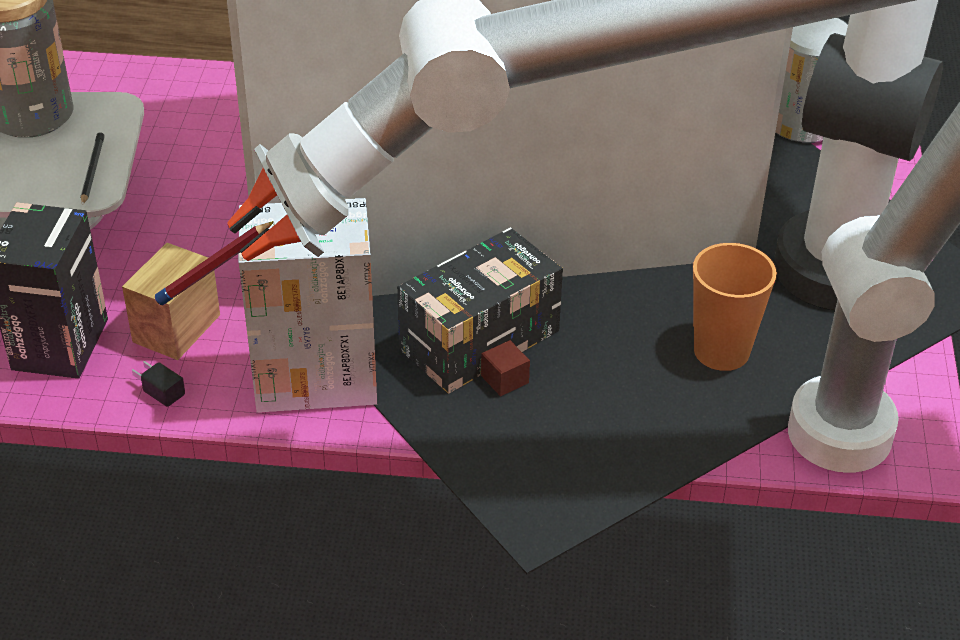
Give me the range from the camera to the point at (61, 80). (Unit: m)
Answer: approximately 1.48 metres
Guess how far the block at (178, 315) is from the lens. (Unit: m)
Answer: approximately 1.36 metres
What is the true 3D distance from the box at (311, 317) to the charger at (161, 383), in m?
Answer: approximately 0.15 metres
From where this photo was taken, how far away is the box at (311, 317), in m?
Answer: approximately 1.27 metres
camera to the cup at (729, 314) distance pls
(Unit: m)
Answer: approximately 1.32 metres
